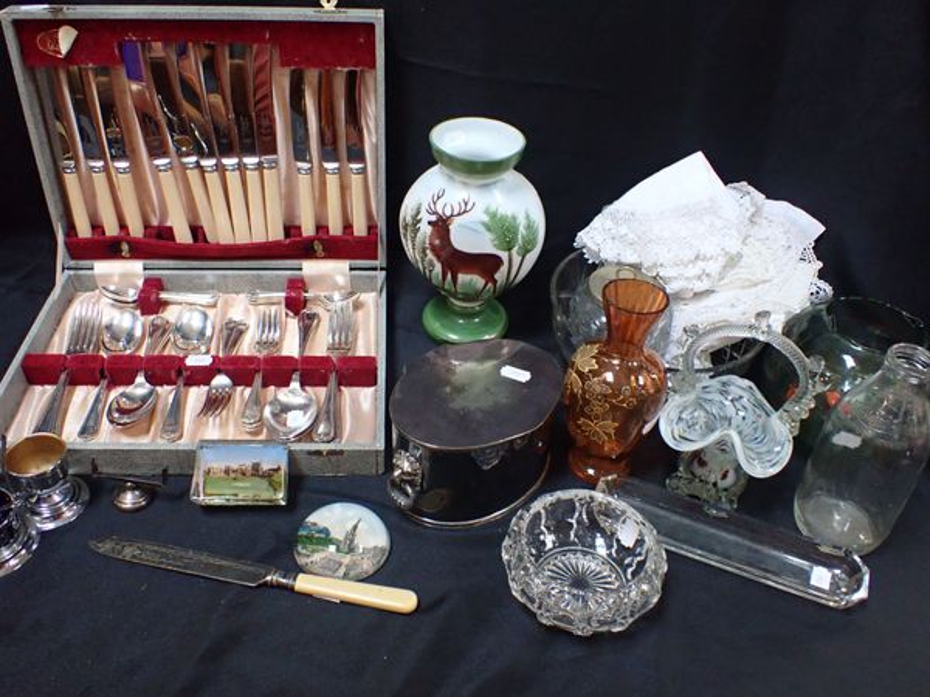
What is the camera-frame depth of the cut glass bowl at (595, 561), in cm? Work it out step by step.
Opposite edges: (502, 561), (667, 561)
Actual size parallel to the image plane ≈ 15.7 cm
Size in the image = 667 - 502 = 165 px
Focal length ≈ 810 px
Distance from the camera = focal length * actual size / size in the image = 810 * 15.7 / 165 = 77.1 cm
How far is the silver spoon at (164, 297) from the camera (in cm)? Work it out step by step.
Opposite edges: (100, 292), (216, 303)
Actual size parallel to the image plane ≈ 14.8 cm
Size in the image = sqrt((216 - 100)^2 + (303 - 292)^2) = 117 px
Distance from the camera = focal length * actual size / size in the image = 810 * 14.8 / 117 = 102.5 cm
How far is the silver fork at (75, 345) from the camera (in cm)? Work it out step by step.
Opposite edges: (97, 293), (52, 434)
Actual size parallel to the image plane ≈ 17.5 cm
Size in the image = sqrt((97 - 52)^2 + (434 - 293)^2) = 148 px
Distance from the camera = focal length * actual size / size in the image = 810 * 17.5 / 148 = 95.8 cm
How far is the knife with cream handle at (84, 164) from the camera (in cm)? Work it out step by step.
Opposite edges: (63, 67), (86, 236)
Actual size parallel to the image plane ≈ 20.7 cm
Size in the image = sqrt((86 - 63)^2 + (236 - 67)^2) = 171 px
Distance from the camera = focal length * actual size / size in the image = 810 * 20.7 / 171 = 98.1 cm
